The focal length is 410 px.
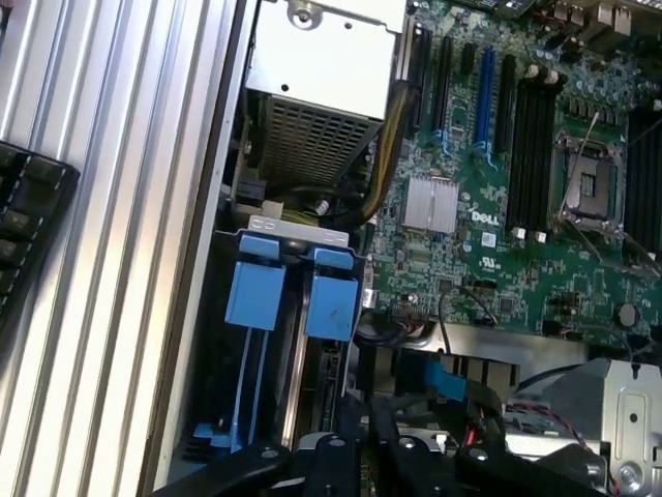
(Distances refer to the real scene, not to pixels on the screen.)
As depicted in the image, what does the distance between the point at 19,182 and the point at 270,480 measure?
0.282 meters

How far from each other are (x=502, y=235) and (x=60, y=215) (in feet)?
1.139

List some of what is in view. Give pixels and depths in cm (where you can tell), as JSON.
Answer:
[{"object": "blue flat cable", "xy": [447, 379]}, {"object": "blue-grey plastic drive cage", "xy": [260, 222], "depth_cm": 17.3}]

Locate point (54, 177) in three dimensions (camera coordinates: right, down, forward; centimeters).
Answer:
(-18.9, -5.2, 27.6)

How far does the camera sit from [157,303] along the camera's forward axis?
0.311 meters

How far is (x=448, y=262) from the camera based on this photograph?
0.335 metres

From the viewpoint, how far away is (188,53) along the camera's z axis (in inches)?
13.13

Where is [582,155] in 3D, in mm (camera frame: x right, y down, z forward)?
(233, -90, 371)

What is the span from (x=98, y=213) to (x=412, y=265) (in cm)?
24.7

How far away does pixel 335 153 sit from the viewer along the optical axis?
225 mm

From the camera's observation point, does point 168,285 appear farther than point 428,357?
Yes

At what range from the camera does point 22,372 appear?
28.7 centimetres

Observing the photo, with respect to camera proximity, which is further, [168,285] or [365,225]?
[168,285]

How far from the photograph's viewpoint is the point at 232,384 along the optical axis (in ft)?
0.641

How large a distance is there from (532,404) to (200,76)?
0.373 m

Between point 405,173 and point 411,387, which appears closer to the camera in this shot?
point 411,387

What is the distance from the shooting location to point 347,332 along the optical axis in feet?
0.576

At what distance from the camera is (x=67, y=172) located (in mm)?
283
